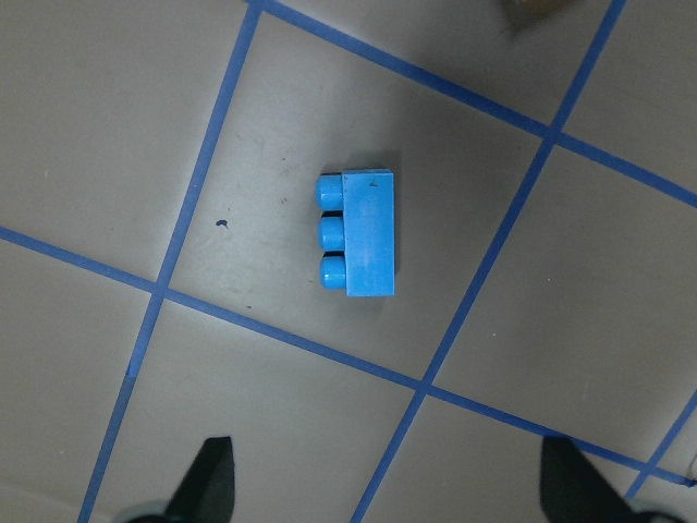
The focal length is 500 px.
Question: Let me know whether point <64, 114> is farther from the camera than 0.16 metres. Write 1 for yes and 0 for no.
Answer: 1

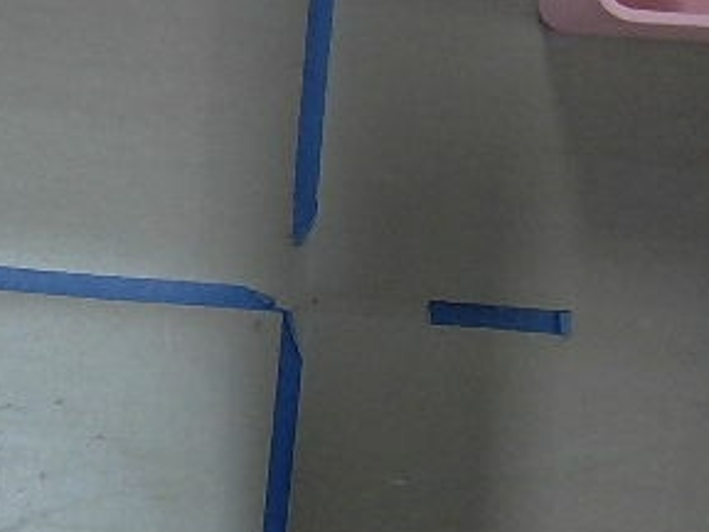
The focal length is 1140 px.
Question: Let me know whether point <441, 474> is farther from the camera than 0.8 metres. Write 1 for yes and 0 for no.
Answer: 0

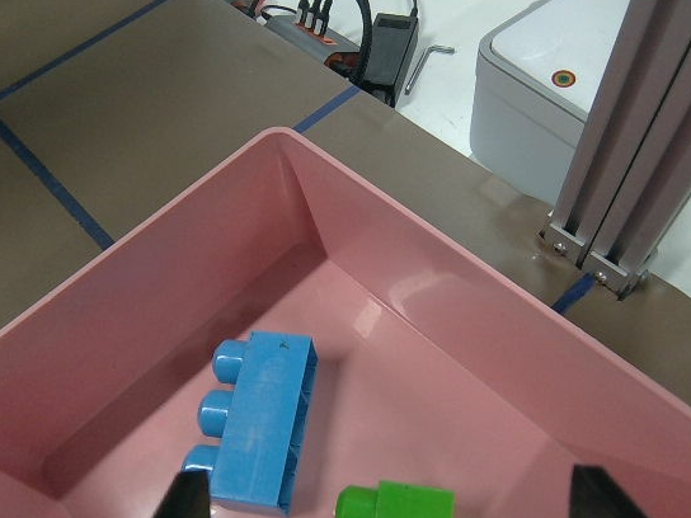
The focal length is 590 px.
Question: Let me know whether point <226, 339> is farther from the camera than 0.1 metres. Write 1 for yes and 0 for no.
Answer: 1

